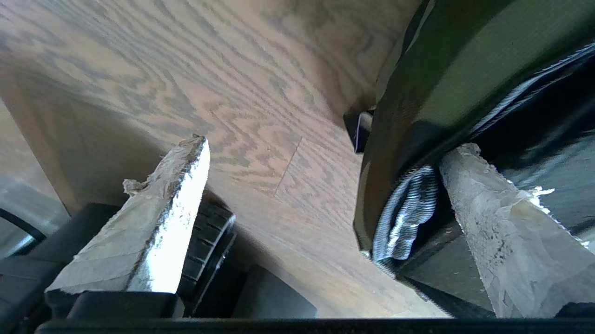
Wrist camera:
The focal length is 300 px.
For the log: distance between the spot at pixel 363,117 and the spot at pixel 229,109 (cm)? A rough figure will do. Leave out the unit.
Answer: 15
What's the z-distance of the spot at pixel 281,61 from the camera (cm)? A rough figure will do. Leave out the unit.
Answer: 26
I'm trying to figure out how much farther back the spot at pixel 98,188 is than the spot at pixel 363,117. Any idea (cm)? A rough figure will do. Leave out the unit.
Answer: 32
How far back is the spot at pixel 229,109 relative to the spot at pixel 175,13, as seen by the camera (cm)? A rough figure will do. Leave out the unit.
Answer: 6
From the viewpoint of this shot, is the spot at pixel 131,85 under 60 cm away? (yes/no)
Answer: Yes
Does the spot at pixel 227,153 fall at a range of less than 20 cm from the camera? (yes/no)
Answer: No
